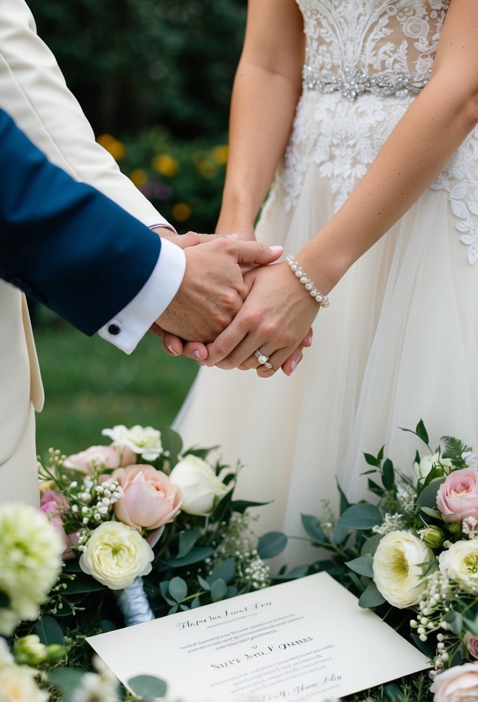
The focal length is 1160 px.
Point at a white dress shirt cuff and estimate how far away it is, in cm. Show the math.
Position in the image: (147, 299)
Endpoints: (116, 344), (182, 250)
Size in pixels = sqrt((182 - 116)^2 + (344 - 250)^2) = 115 px
True size: about 10.4 cm
Depth = focal length * true size / size in pixels = 1160 * 10.4 / 115 = 104.9 cm
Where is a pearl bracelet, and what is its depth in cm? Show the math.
Position in the image: (307, 282)
Endpoints: (286, 257), (327, 306)
Size in pixels = sqrt((327 - 286)^2 + (306 - 257)^2) = 64 px
True size: about 6.2 cm
Depth = focal length * true size / size in pixels = 1160 * 6.2 / 64 = 112.4 cm
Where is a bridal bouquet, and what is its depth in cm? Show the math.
Position in the image: (149, 524)
Endpoints: (40, 471), (269, 581)
Size in pixels = sqrt((269 - 40)^2 + (581 - 471)^2) = 254 px
True size: about 24.2 cm
Depth = focal length * true size / size in pixels = 1160 * 24.2 / 254 = 110.5 cm
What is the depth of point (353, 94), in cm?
120.5
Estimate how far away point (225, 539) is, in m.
1.16
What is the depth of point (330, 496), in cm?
123.0
